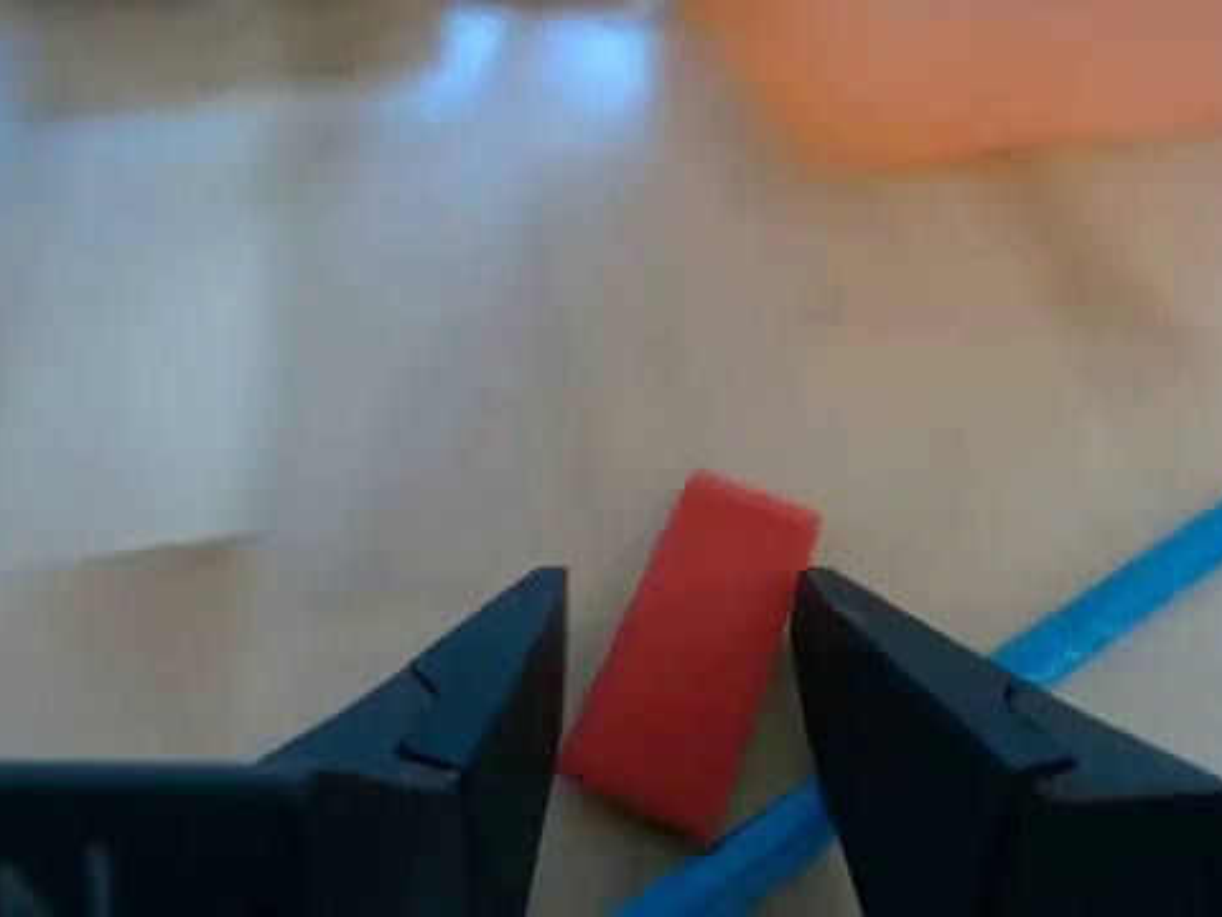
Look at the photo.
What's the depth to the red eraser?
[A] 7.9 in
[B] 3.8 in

B

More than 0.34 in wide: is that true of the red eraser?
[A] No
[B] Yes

B

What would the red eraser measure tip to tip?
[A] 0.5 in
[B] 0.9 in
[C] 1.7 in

C

